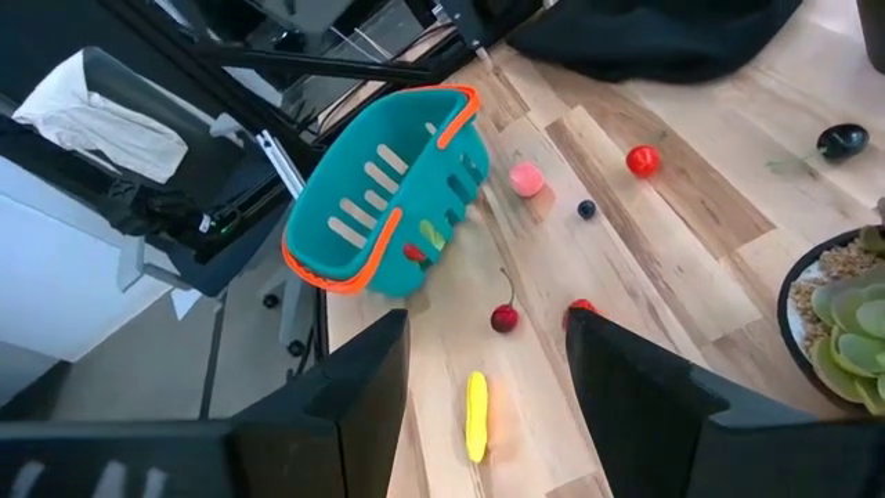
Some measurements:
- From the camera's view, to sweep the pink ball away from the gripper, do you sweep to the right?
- Yes.
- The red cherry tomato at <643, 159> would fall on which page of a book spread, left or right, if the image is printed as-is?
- Right.
